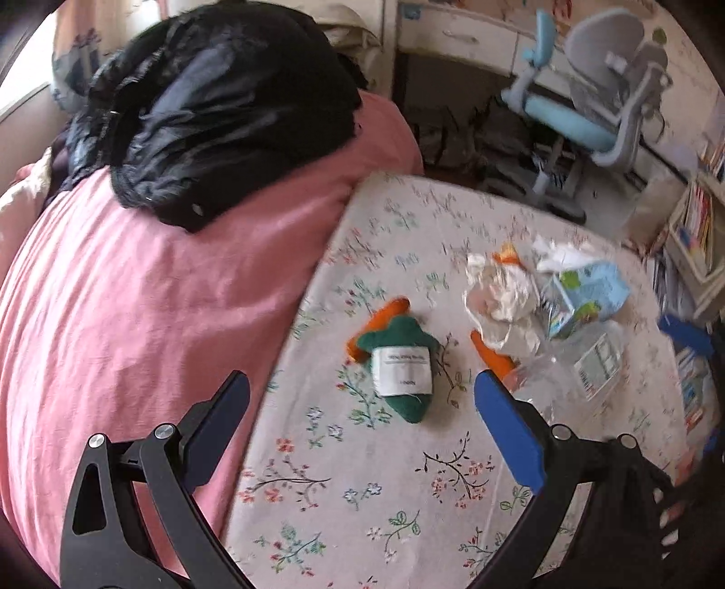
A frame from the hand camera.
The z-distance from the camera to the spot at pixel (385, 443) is 16 centimeters.
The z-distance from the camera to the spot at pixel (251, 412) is 16 centimeters.
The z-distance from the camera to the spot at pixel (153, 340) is 15 centimeters.
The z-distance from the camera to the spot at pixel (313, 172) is 29 centimeters.
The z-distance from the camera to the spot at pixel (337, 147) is 33 centimeters.
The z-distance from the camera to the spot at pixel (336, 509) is 13 centimeters.
